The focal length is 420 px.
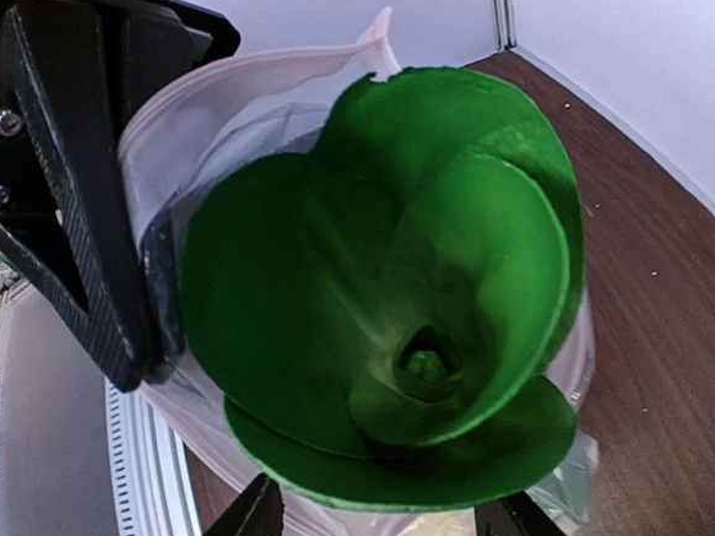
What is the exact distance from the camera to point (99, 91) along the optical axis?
0.205 ft

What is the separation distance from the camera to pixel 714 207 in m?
0.390

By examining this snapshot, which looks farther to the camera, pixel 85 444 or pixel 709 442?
pixel 85 444

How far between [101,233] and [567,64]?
734 mm

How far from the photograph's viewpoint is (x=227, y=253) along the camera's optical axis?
71 mm

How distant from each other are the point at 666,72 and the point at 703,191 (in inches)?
6.40

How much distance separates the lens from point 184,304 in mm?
65

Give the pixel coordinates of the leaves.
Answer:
(389,294)

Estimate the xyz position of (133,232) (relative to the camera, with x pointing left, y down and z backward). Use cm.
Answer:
(3.7, -0.6, -6.2)

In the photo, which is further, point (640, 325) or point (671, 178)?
point (671, 178)

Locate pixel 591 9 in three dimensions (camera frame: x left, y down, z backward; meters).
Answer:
(-0.333, -0.373, -0.451)

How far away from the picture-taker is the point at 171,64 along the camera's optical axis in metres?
0.079

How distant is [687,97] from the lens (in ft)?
1.216

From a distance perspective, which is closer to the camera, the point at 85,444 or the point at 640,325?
the point at 640,325

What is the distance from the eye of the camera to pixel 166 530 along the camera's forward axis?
0.374 m

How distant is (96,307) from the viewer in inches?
2.34

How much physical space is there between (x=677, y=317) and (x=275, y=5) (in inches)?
26.72
